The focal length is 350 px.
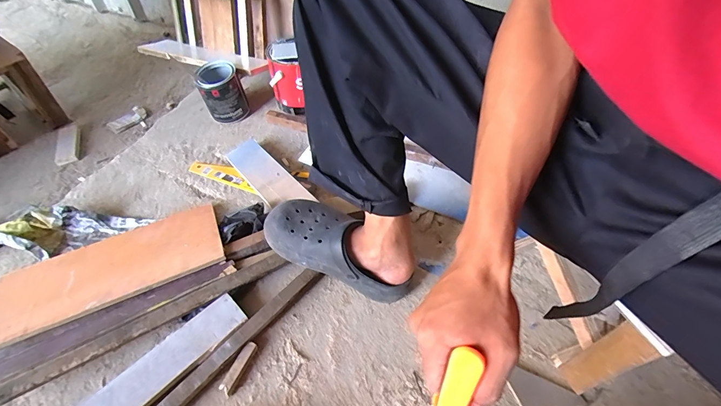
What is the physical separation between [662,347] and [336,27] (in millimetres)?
486

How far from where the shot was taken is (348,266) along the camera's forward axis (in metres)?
0.57

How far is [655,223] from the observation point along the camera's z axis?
30.0cm

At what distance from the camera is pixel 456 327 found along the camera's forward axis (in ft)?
0.92

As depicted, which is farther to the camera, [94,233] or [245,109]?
[245,109]

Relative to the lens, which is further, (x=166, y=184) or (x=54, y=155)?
(x=54, y=155)

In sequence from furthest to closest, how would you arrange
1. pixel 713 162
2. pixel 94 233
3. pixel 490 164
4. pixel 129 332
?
pixel 94 233 → pixel 129 332 → pixel 490 164 → pixel 713 162

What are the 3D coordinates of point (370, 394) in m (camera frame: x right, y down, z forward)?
(0.014, 0.286, 0.546)

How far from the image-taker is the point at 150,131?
91.9 centimetres

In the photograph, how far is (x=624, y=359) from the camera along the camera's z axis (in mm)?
443

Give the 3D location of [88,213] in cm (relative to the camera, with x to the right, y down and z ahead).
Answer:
(-56.9, 2.2, 71.1)

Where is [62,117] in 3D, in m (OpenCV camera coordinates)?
(-0.863, -0.248, 0.970)

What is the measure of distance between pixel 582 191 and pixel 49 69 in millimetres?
1619

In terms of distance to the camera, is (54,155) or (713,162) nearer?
(713,162)

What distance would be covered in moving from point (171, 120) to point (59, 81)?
546mm

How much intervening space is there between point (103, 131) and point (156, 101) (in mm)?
178

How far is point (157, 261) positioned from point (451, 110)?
567mm

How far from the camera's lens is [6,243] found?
648 mm

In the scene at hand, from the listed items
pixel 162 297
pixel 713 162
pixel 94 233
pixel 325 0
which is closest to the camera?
pixel 713 162

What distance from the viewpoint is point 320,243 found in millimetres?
585

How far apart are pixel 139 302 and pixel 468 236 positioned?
0.57 m

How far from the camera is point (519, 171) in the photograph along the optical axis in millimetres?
310

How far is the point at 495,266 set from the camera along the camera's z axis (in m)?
0.30
